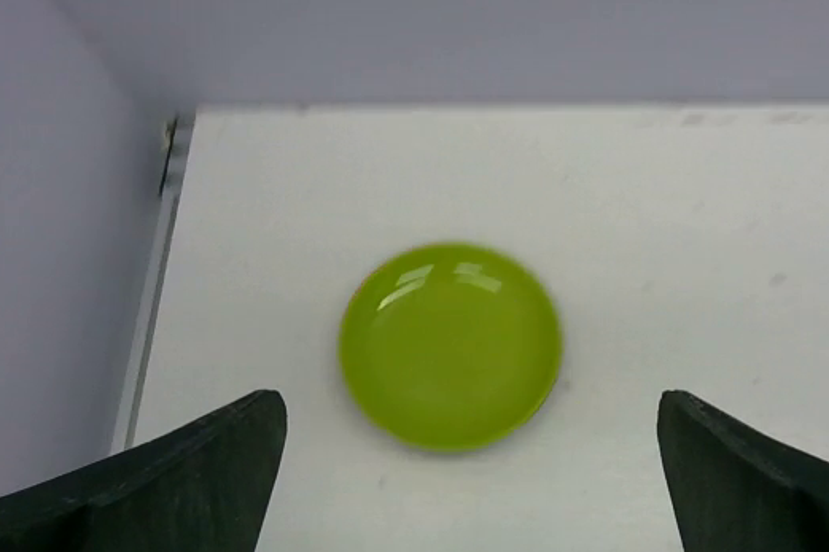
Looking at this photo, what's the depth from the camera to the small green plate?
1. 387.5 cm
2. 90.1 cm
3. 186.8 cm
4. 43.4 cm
4. 43.4 cm
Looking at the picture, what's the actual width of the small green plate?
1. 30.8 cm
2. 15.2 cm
2. 15.2 cm
